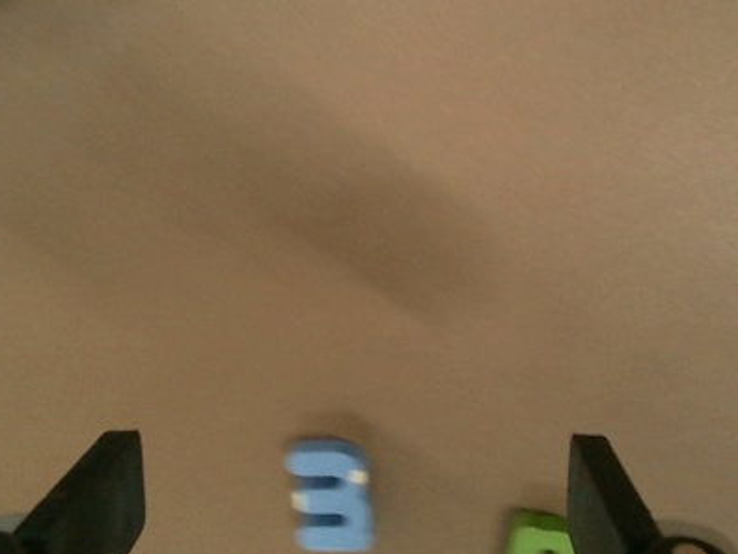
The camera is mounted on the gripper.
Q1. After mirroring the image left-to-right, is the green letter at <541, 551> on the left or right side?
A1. left

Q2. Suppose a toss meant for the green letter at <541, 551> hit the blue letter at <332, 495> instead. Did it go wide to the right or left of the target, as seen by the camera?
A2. left

